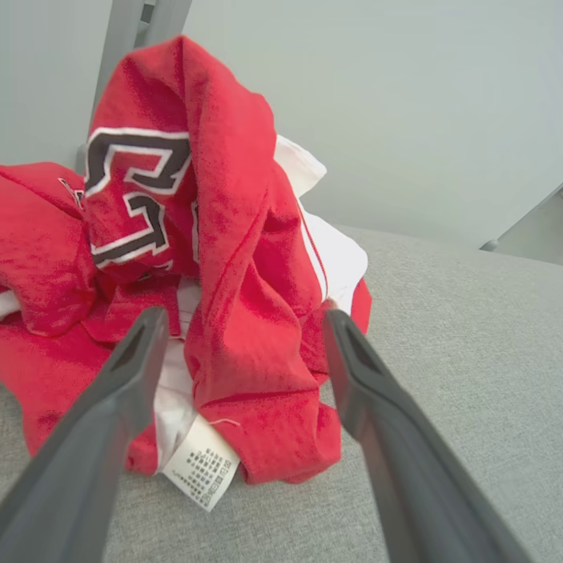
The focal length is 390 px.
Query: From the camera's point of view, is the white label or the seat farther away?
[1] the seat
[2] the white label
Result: 1
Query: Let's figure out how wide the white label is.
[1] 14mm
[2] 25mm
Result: 2
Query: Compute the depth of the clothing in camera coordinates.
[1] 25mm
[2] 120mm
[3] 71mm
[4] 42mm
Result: 2
